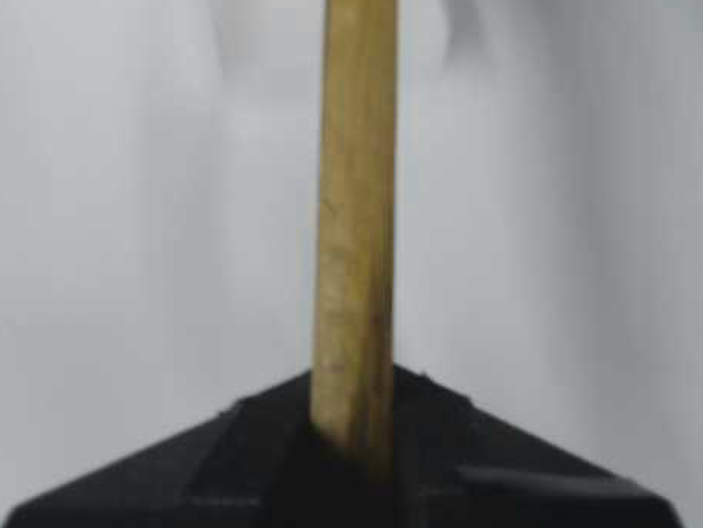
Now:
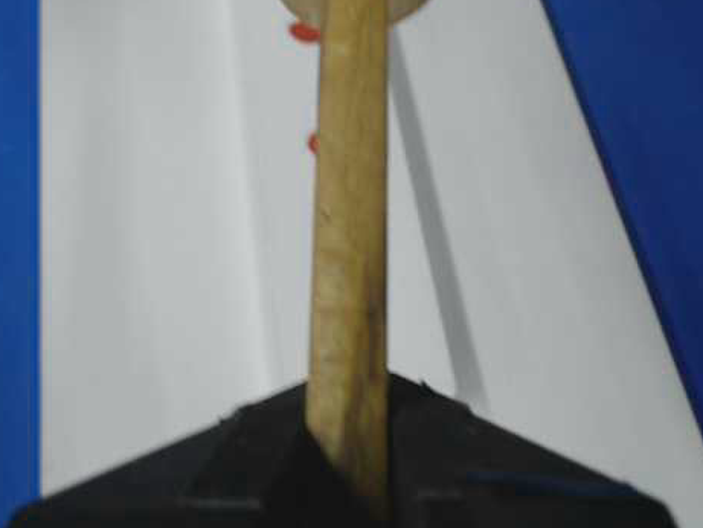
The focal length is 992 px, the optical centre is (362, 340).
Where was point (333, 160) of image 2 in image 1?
moved
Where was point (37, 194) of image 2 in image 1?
out of view
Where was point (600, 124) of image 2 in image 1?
out of view
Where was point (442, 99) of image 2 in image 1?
out of view
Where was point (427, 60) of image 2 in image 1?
out of view
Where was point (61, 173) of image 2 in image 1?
out of view
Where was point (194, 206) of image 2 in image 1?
out of view
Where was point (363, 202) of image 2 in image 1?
moved
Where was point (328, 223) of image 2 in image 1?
moved
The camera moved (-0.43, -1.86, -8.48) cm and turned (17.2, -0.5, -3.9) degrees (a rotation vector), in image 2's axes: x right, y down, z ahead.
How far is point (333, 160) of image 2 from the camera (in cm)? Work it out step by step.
Match in image 1: it moved, so can't triangulate
Estimated depth ≈ 12.7 cm
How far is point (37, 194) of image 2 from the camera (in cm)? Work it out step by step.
Match in image 1: out of view, so can't triangulate
Estimated depth ≈ 38.0 cm
